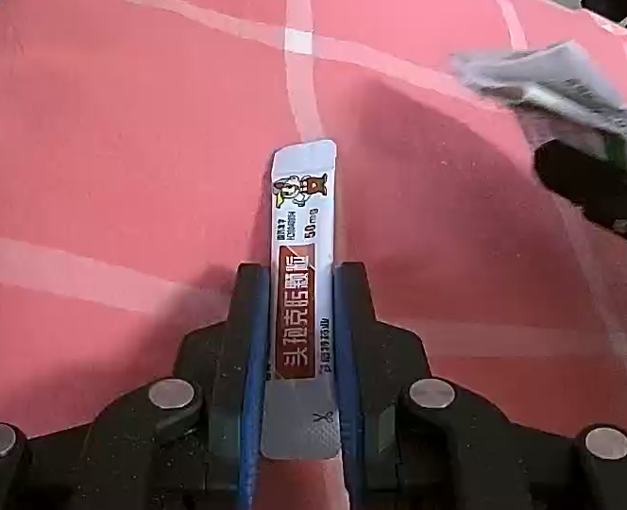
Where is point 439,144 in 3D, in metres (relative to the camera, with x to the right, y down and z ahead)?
(0.041, -0.035, 0.182)

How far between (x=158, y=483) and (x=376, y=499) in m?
0.028

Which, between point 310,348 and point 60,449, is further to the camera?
point 310,348

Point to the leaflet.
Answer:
(545,79)

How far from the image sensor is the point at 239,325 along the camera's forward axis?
0.098m

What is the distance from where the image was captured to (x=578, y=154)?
0.552 feet

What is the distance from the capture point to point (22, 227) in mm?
109

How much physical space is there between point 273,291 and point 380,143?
2.73 inches

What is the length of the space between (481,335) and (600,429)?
0.077 m

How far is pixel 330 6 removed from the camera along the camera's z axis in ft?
0.642

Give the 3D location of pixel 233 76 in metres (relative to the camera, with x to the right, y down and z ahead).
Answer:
(-0.023, -0.051, 0.158)

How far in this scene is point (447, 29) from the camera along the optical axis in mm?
221

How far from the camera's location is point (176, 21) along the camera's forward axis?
6.36 inches

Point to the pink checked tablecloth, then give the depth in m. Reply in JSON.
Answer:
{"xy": [100, 141], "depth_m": 0.129}

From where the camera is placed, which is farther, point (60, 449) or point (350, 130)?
point (350, 130)

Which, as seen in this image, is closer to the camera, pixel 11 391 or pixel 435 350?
pixel 11 391

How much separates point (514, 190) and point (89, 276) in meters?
0.137

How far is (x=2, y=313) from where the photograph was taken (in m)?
0.100

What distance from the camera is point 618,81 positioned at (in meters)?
0.268
